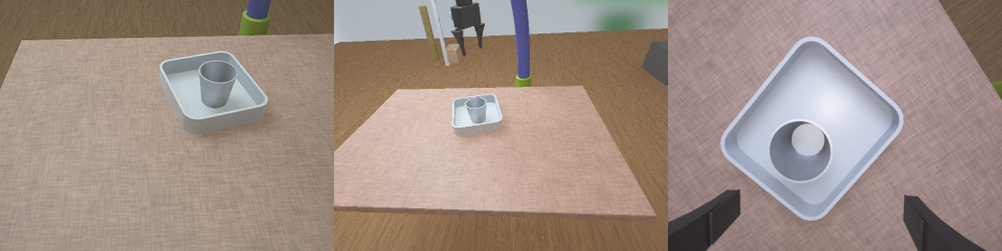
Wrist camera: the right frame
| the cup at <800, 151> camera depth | 15 inches |
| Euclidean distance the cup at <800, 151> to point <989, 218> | 14 inches |
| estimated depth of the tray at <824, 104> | 15 inches |
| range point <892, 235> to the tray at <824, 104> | 10 inches |
